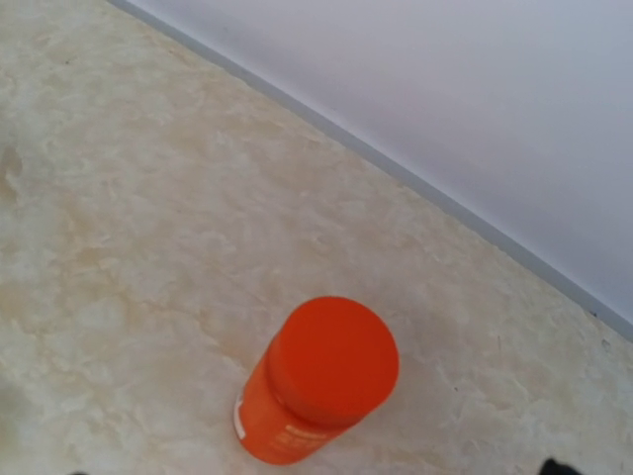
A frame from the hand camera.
The direct distance between the surface at (208, 284) and the surface at (584, 279) works out to 34.5 cm.
From the viewpoint of this photo, the surface at (584, 279) is 43.9 cm away.
The depth of the surface at (584, 191) is 38.8 cm.
Looking through the camera, the surface at (261, 232) is about 35.3 cm away.
Comparing the surface at (469, 166) and the surface at (208, 284), the more distant object is the surface at (469, 166).
The camera sees the surface at (597, 79) at a depth of 32.9 cm.
